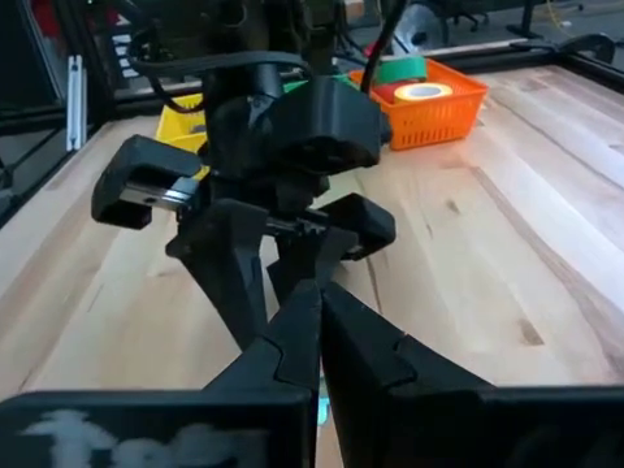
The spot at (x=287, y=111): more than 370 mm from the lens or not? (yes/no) no
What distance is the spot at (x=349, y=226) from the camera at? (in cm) 27.0 cm
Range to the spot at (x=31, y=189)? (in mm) 487 mm
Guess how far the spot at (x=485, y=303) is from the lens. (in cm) 27.5 cm
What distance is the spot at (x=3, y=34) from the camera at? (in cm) 280.4 cm
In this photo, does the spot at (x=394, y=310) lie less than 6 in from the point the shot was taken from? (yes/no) no
